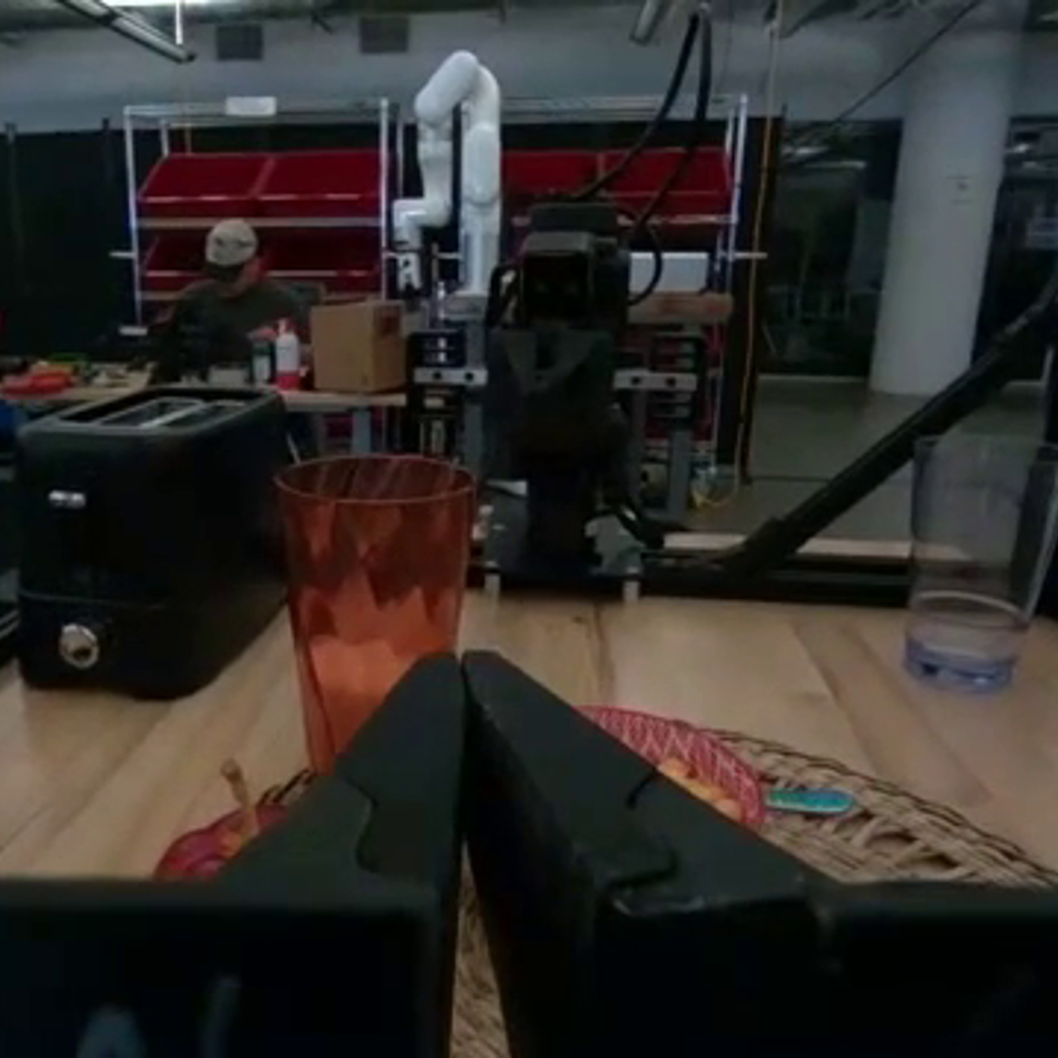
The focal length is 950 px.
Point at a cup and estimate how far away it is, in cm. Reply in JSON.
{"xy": [377, 509], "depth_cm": 38.6}
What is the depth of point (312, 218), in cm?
400.4
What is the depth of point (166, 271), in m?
4.276
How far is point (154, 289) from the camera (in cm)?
429.0
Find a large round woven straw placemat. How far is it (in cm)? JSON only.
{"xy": [900, 839], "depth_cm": 42.8}
